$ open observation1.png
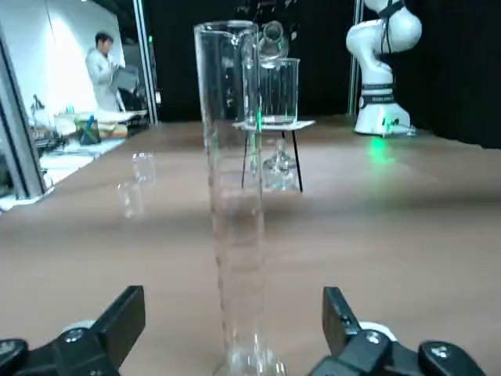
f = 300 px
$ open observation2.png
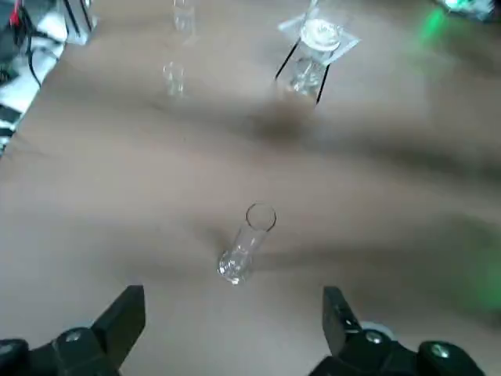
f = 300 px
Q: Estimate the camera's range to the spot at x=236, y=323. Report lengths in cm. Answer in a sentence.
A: Its depth is about 47.4cm.
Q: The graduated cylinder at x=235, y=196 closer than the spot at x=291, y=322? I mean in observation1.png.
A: yes
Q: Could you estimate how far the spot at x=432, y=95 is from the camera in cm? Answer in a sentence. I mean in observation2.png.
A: The camera is 78.2cm from the spot at x=432, y=95.
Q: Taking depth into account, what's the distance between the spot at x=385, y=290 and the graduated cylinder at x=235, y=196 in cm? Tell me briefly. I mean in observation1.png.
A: 24.0cm or so.
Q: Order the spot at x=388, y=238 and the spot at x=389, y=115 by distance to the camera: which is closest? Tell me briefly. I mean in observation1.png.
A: the spot at x=388, y=238
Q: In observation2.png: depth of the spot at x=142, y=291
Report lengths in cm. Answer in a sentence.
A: I'd say 14.2cm.
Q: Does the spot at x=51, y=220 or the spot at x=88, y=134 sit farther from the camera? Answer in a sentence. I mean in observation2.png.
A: The spot at x=88, y=134 is more distant.
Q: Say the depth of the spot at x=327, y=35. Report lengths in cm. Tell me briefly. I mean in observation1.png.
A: Somewhere near 161.9cm.
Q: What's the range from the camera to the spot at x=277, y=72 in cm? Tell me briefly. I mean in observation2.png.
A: Around 72.3cm.
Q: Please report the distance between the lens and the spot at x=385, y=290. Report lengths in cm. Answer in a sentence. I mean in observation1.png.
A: I'd estimate 32.1cm.
